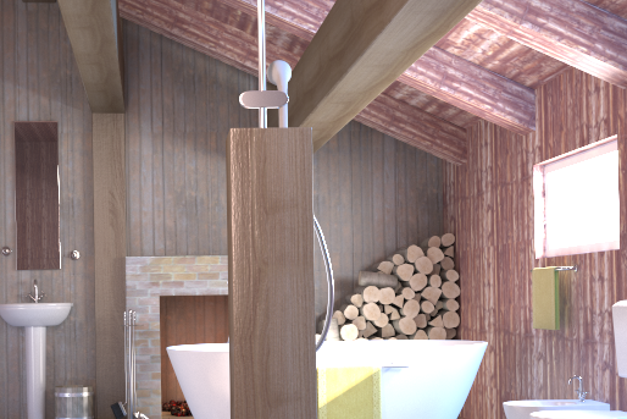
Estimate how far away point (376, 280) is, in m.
8.469
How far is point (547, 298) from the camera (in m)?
6.300
